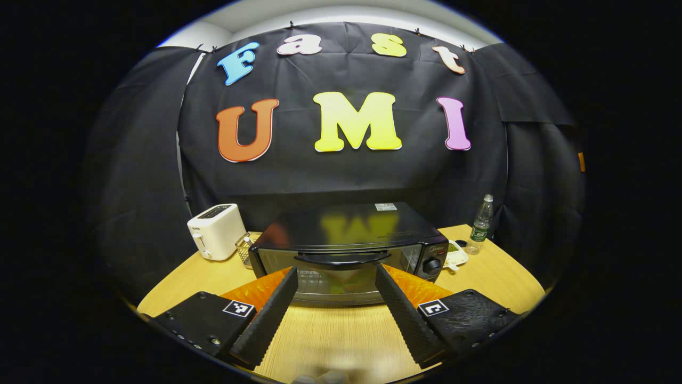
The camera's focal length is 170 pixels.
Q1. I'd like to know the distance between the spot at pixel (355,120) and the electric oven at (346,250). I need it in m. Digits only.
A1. 0.540

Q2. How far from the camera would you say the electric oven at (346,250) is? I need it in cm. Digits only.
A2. 21.6

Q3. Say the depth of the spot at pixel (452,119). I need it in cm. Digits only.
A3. 54.0

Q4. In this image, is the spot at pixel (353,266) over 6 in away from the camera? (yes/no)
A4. Yes

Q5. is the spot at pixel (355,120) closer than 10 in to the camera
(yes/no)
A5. No

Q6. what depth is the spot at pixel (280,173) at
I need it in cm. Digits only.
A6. 59.0

